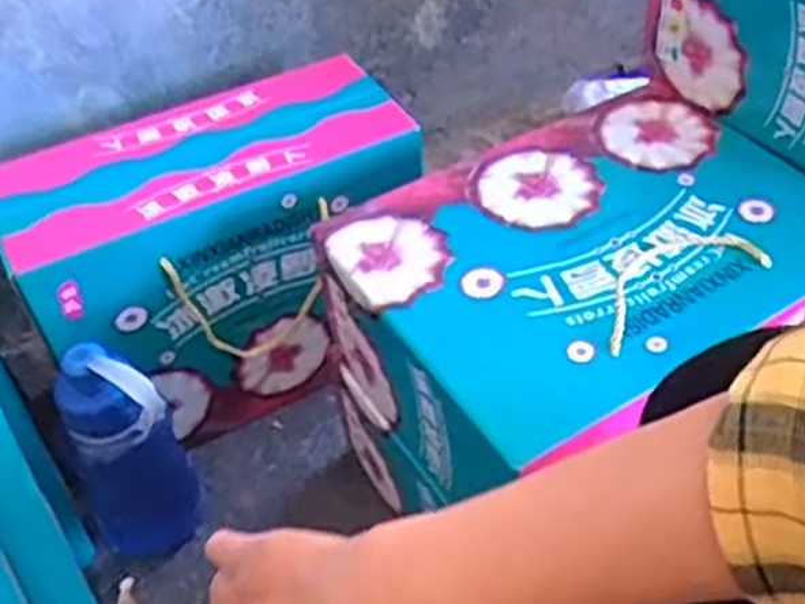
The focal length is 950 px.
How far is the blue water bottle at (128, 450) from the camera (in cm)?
74.0
